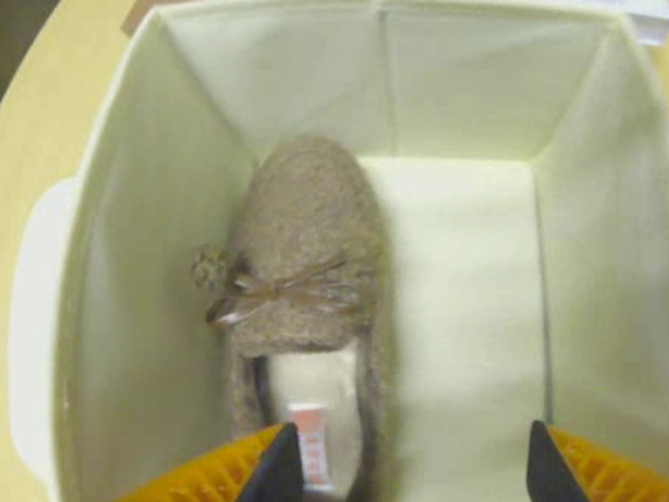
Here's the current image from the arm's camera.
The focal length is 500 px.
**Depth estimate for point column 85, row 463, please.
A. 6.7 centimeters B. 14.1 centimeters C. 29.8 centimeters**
B

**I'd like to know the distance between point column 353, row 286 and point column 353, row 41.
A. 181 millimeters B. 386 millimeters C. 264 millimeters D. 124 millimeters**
D

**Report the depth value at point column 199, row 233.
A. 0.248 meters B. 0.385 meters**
A

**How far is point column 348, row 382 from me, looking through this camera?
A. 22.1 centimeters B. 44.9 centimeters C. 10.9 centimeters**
A

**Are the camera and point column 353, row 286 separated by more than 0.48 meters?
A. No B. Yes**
A

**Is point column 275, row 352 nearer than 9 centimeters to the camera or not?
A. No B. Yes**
A

